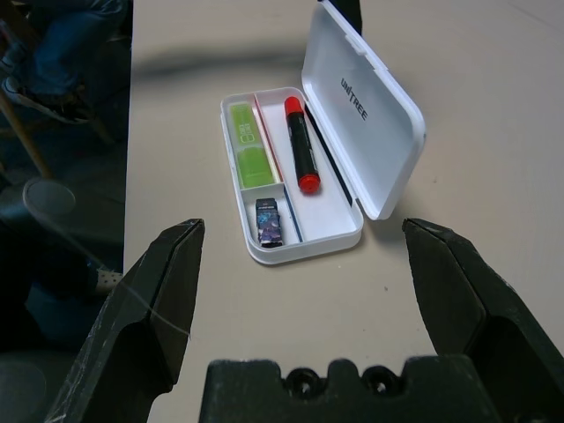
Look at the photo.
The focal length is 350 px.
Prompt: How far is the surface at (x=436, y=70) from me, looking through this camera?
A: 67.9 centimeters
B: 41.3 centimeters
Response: B: 41.3 centimeters

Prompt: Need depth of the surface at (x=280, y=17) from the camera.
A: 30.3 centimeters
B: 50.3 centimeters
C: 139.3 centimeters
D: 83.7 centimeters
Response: B: 50.3 centimeters

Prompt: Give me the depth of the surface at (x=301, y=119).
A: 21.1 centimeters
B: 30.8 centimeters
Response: B: 30.8 centimeters

